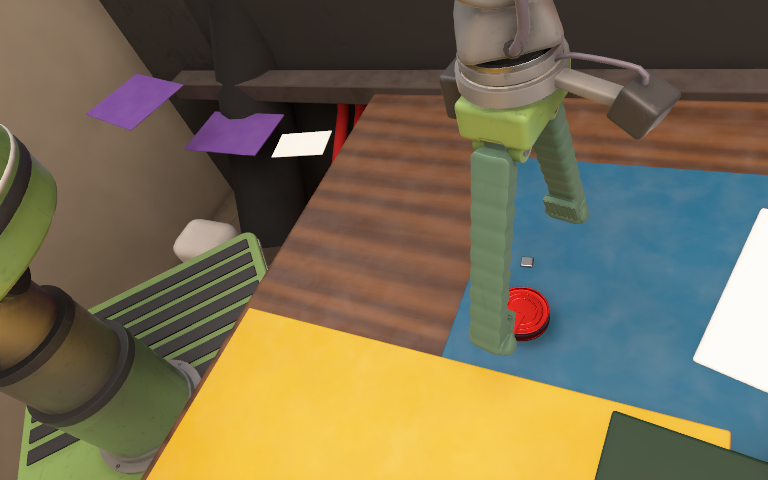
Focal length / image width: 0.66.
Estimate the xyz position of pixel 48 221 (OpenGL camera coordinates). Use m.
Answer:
(-0.356, 0.020, -0.547)

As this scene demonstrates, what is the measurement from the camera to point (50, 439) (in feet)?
3.025

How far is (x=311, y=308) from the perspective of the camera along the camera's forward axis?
68.7 cm

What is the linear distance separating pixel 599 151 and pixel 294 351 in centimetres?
49.6

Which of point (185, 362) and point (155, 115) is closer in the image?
point (185, 362)

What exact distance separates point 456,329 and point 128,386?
0.487 meters

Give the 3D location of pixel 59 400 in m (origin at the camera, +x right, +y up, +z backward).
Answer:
(-0.432, -0.214, -0.686)

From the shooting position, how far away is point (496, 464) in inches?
19.61

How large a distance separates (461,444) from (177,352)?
647mm

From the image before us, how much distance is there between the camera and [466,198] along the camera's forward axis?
73.4 cm

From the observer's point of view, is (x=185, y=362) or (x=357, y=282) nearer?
(x=357, y=282)

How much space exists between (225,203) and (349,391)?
1602 millimetres

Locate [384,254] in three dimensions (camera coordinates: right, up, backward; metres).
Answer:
(0.001, -0.020, -0.711)

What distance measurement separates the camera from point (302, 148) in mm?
895

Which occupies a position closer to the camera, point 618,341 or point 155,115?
point 618,341

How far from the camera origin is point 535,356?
558 mm

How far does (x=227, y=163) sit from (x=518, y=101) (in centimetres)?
149.0

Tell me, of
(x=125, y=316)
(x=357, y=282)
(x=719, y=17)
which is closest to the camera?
(x=357, y=282)

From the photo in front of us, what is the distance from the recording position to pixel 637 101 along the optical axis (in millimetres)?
268

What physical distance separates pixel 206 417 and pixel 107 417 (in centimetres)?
21.8

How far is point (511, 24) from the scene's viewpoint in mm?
270

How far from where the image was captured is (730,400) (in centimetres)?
48.1

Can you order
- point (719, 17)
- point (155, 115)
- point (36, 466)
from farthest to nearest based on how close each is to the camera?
1. point (155, 115)
2. point (36, 466)
3. point (719, 17)
